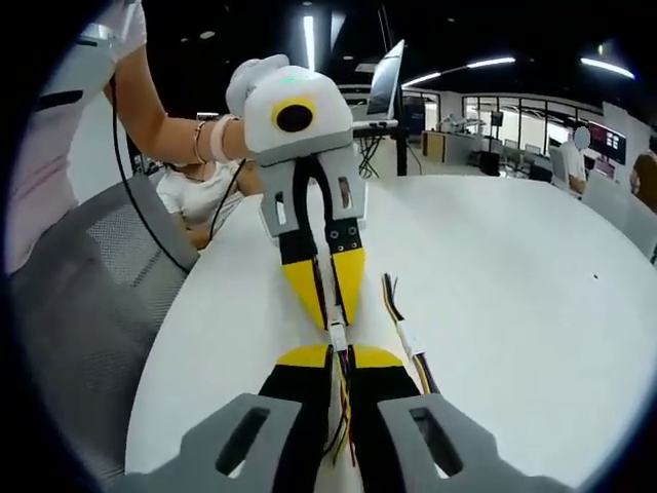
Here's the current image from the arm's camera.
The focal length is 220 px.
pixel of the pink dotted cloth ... Not found.
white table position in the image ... [513, 288]
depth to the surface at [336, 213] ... 151 mm.
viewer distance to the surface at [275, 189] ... 158 mm.
